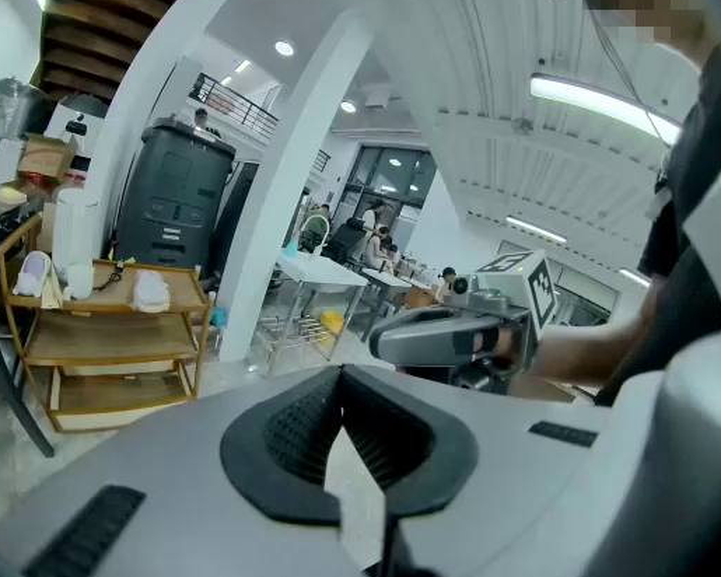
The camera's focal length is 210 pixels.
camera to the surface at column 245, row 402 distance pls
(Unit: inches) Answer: About 2.5 inches
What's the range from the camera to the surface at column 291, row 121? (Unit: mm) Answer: About 922 millimeters
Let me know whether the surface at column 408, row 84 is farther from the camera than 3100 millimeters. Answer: Nope
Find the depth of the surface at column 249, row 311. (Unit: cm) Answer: About 123.8 centimeters
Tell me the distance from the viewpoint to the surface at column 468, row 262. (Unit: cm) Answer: About 503.6 centimeters
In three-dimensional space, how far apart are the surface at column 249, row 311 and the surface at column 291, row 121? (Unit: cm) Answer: About 118.1 centimeters
